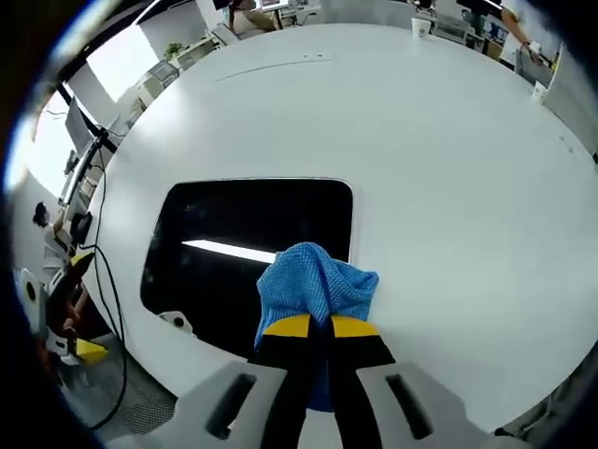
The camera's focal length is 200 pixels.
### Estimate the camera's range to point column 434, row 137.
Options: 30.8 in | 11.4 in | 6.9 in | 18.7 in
6.9 in

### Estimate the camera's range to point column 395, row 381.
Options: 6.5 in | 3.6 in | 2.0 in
2.0 in

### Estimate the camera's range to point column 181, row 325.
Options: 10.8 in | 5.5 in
5.5 in

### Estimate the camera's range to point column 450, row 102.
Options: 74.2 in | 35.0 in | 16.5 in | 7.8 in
7.8 in

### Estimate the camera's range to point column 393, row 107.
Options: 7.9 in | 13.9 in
7.9 in

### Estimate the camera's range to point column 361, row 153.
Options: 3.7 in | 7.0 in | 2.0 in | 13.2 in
7.0 in

